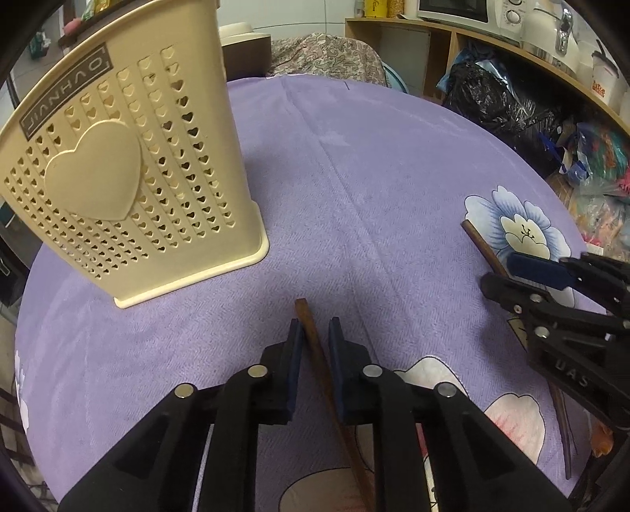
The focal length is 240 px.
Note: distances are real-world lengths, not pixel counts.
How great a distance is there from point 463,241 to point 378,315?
92 millimetres

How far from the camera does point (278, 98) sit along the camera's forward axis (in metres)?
0.32

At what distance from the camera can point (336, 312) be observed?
13.4 centimetres

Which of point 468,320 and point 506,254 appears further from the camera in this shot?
point 506,254

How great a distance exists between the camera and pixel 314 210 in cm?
17.8

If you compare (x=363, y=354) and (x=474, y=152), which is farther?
(x=474, y=152)

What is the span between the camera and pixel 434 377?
109 mm

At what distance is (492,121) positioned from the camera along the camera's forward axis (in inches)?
15.58

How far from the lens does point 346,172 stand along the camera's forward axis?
0.20 meters

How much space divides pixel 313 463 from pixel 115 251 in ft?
0.50

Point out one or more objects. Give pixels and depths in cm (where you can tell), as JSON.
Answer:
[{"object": "cream perforated utensil holder", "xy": [129, 185], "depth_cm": 7.6}, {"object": "purple tablecloth", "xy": [374, 166], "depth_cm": 20.8}, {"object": "brown chopstick", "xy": [315, 347], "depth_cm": 12.2}, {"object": "wooden shelf", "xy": [452, 35]}]

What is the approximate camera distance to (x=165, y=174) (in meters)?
0.08

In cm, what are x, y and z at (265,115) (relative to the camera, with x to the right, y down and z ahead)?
(-6.9, -20.6, 28.6)

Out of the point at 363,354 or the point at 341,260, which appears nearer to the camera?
the point at 363,354

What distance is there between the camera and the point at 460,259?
0.15 metres

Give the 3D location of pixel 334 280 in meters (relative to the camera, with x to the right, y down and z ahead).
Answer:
(0.011, 0.010, 0.145)

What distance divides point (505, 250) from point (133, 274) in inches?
10.61

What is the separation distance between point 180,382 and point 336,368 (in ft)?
0.31
